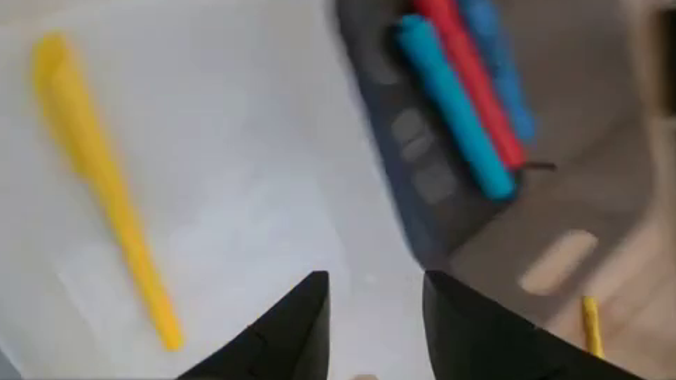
<question>Reading the image from left to right, which do you come to first, the blue marker at [417, 37] or the yellow marker at [59, 83]?
A: the yellow marker
B: the blue marker</question>
<answer>A</answer>
<question>If the yellow marker at [59, 83] were nudged slightly rightward in the image, would it get farther sideways from the blue marker at [417, 37]?
A: yes
B: no</question>
<answer>B</answer>
